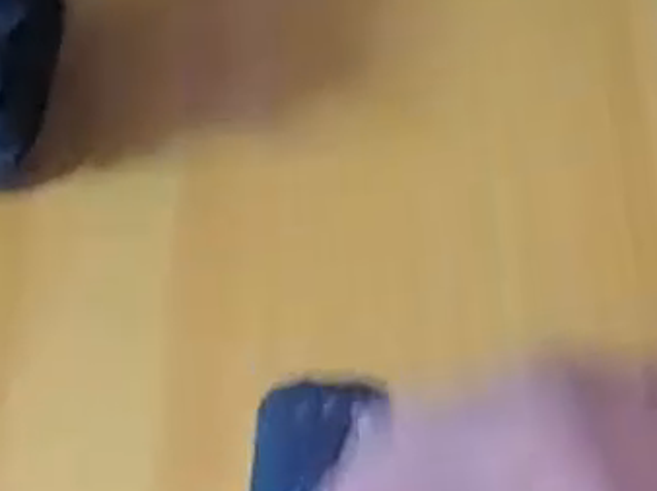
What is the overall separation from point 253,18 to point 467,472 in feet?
0.733

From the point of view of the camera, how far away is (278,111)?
1.464 feet

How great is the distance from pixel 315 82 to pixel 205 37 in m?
0.042

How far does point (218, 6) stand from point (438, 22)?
0.079 m

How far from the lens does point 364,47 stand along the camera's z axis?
1.496 feet

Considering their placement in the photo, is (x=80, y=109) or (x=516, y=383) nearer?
(x=516, y=383)

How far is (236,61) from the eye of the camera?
0.448 m

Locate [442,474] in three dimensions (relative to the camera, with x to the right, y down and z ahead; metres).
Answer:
(0.025, 0.050, 0.283)

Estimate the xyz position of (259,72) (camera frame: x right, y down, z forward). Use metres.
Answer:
(-0.024, -0.060, 0.449)

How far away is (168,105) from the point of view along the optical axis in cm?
43.8

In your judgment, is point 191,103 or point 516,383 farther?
point 191,103

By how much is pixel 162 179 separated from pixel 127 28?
56mm

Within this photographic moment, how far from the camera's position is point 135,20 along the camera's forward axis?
1.454ft

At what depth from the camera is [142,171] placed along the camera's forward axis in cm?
42.9

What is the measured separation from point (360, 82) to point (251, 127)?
0.042 m

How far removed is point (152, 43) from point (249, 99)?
1.50 inches

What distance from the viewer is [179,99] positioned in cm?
44.0

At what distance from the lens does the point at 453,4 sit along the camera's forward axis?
0.462 meters

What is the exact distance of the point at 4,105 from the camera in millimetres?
385

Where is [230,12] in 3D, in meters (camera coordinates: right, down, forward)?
(-0.035, -0.083, 0.454)
